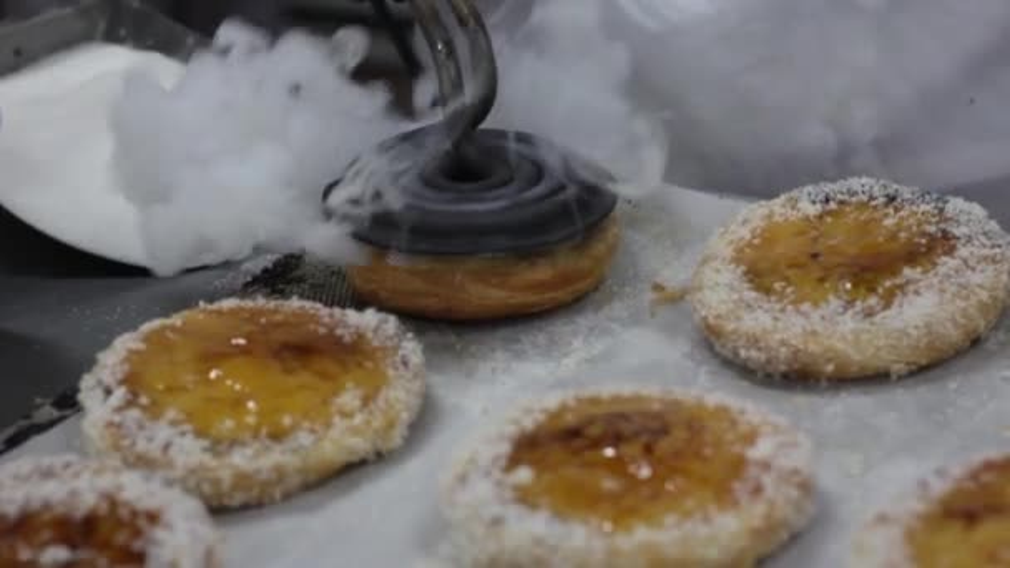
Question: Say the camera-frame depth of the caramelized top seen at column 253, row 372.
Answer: Along the camera's viewing axis, the caramelized top seen at column 253, row 372 is 58.1 centimetres out.

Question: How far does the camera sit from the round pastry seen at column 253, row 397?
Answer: The camera is separated from the round pastry seen at column 253, row 397 by 57.1 centimetres.

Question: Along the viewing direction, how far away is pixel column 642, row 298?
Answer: From the lens, pixel column 642, row 298 is about 66.8 centimetres away.

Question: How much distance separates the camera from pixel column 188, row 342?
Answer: The camera is separated from pixel column 188, row 342 by 60.1 centimetres.

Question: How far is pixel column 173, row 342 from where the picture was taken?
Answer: Pixel column 173, row 342 appears at a camera distance of 60.2 centimetres.

